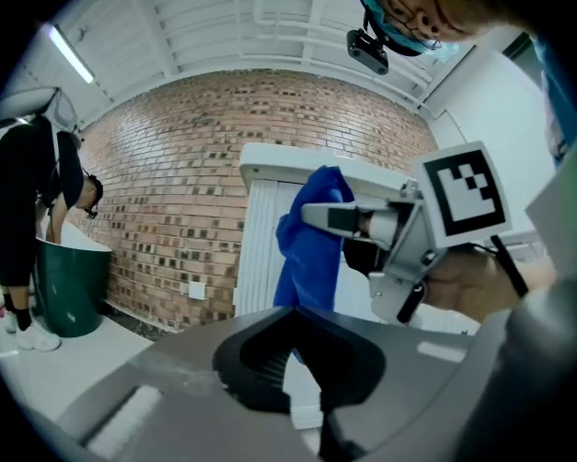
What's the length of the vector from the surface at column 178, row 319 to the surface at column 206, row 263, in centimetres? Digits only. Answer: 37.1
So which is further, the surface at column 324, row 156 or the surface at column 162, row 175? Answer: surface at column 162, row 175
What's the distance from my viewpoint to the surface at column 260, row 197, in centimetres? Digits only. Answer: 26.0
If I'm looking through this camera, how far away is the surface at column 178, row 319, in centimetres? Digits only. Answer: 58.4
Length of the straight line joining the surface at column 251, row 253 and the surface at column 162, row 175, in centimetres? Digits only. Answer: 97.7
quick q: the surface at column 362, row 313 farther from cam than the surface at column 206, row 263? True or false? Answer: false
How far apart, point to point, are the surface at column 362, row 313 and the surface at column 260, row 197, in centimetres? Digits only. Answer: 30.8
